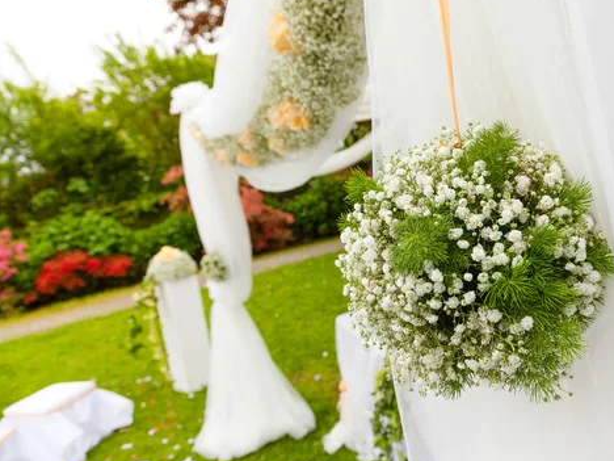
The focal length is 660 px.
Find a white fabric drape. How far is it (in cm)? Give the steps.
Location: (235, 334)
Edge pixels: (185, 116), (256, 447)
Size in pixels = √((256 − 185)² + (447 − 116)²) = 339 px
Actual size ≈ 185.0 cm
Distance from the camera = focal length × actual size ÷ size in pixels = 660 × 185.0 ÷ 339 = 360.2 cm
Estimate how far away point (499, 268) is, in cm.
172.8
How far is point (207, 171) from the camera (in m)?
3.419
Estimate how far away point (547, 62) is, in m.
1.790
